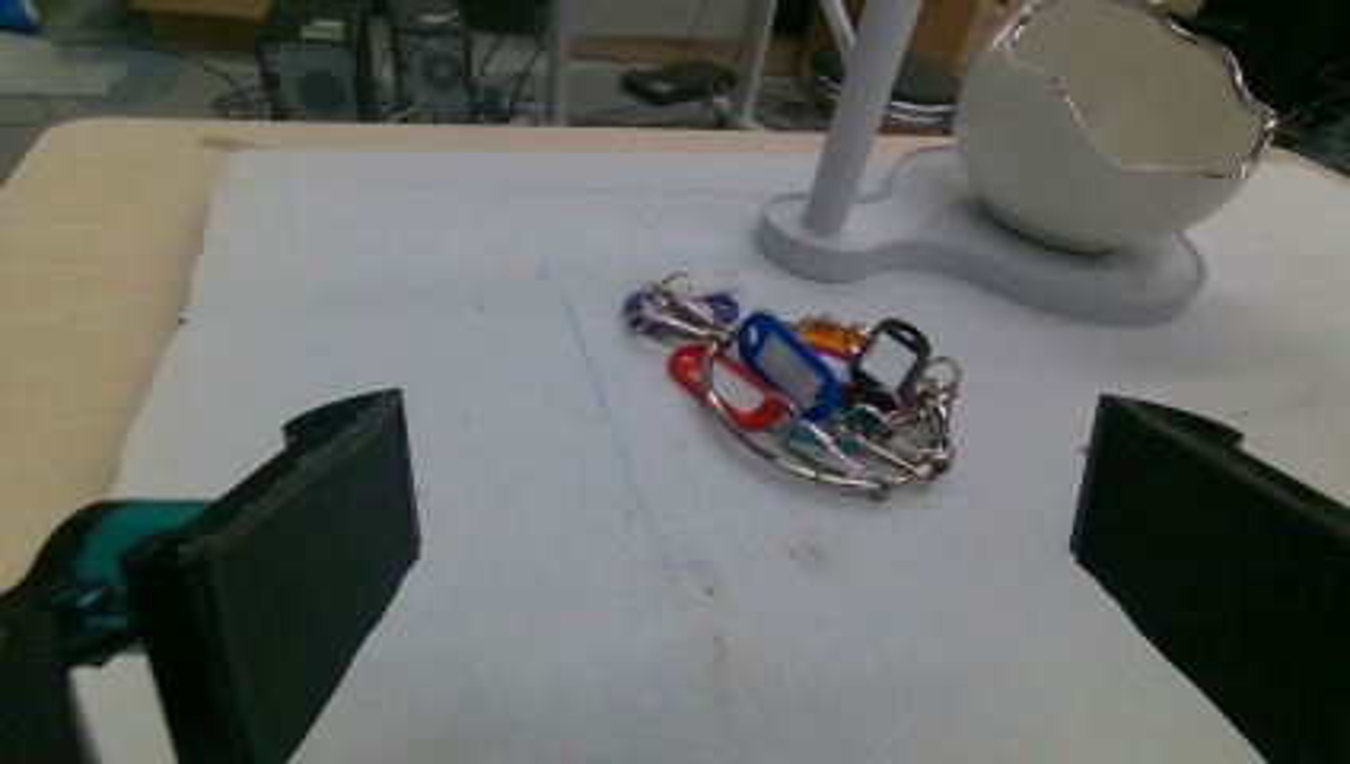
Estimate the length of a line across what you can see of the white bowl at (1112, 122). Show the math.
Real size: about 12.2 cm
Opposite edges: (991, 45), (1211, 208)
Apparent size = sqrt((1211 - 991)^2 + (208 - 45)^2) = 274 px
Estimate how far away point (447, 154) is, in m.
0.35
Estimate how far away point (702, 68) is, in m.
2.35
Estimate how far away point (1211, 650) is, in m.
0.07
